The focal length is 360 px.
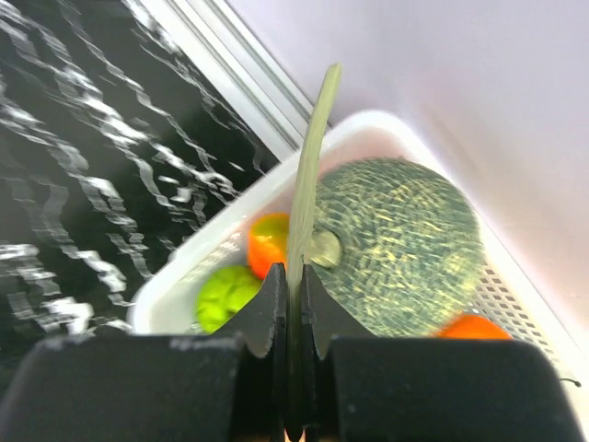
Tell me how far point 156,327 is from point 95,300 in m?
0.134

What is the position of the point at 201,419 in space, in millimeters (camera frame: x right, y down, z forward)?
(-8, 16, 30)

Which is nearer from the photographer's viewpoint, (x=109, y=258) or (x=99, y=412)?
(x=99, y=412)

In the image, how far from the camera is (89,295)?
360mm

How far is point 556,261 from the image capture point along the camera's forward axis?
245mm

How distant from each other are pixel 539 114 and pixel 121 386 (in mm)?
203

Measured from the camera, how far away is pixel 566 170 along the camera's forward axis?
0.182 metres

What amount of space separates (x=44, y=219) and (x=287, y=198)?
25.2 cm

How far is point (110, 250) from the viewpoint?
0.360 meters

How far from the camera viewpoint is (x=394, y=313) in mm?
160

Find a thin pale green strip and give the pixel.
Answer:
(308, 184)

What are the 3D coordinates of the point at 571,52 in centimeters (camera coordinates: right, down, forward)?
(10.8, -6.8, 14.1)

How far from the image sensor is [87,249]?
0.357 m

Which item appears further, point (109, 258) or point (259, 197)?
point (109, 258)

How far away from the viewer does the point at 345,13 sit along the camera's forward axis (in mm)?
234

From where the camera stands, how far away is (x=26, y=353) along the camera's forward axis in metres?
0.356

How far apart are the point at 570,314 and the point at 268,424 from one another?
1.020 ft

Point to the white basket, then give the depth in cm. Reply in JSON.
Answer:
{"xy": [184, 276], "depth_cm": 27.5}

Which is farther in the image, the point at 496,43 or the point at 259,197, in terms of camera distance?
the point at 259,197
